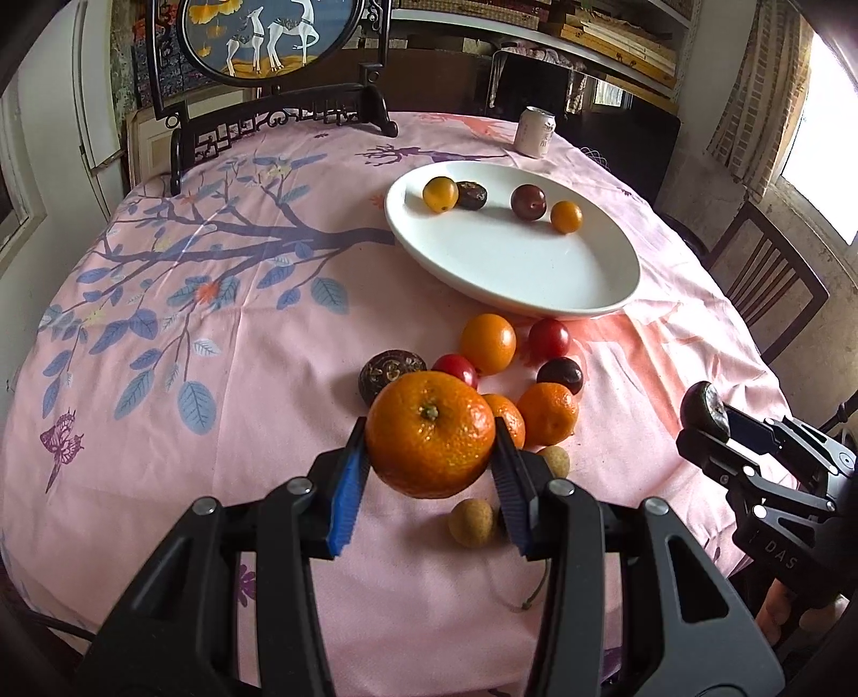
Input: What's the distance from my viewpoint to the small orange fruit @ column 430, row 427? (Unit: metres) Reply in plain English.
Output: Looking through the camera, the small orange fruit @ column 430, row 427 is about 0.097 m away.
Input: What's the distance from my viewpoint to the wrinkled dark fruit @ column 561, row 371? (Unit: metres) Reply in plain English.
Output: Looking through the camera, the wrinkled dark fruit @ column 561, row 371 is about 0.194 m away.
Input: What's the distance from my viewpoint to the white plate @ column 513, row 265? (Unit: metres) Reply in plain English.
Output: Looking through the camera, the white plate @ column 513, row 265 is about 0.281 m away.
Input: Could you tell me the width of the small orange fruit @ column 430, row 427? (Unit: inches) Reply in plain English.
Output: The small orange fruit @ column 430, row 427 is approximately 1.6 in in width.
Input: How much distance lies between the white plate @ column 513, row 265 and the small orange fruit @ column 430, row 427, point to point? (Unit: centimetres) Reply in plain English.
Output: The distance from the white plate @ column 513, row 265 to the small orange fruit @ column 430, row 427 is 21.9 cm.
